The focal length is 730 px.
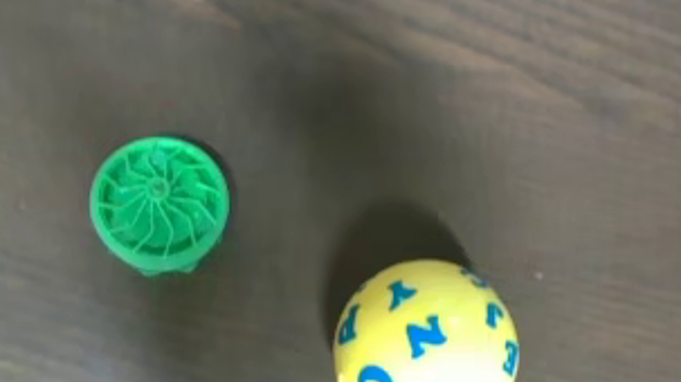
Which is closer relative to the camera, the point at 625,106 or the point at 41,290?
the point at 41,290

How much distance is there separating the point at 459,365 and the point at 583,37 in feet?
0.643

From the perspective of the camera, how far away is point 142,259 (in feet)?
0.875

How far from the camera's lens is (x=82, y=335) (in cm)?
27.6

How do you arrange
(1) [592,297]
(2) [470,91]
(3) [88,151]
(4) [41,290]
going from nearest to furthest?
(4) [41,290] < (3) [88,151] < (1) [592,297] < (2) [470,91]

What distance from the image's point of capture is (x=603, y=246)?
1.080ft

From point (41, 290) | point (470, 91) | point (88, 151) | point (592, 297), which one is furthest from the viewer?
point (470, 91)

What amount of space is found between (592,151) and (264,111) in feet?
0.495

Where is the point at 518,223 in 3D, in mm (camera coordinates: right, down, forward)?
(77, 15, 325)

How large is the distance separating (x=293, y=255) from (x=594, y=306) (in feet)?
0.436

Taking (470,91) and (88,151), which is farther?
(470,91)

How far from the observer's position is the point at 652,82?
1.184 ft

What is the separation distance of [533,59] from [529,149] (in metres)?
0.045

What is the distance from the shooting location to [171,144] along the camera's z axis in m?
0.281

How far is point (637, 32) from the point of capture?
368mm

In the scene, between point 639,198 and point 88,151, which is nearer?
point 88,151

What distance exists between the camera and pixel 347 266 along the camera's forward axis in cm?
30.4

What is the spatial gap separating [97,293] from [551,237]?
19.5cm

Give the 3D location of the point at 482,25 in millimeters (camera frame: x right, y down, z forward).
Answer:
(65, -76, 353)

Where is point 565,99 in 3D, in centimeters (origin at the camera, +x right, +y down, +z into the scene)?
(10.3, -4.1, 34.9)

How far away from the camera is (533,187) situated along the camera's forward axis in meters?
0.332

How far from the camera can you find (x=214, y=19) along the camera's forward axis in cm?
32.9

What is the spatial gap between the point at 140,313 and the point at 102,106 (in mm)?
90
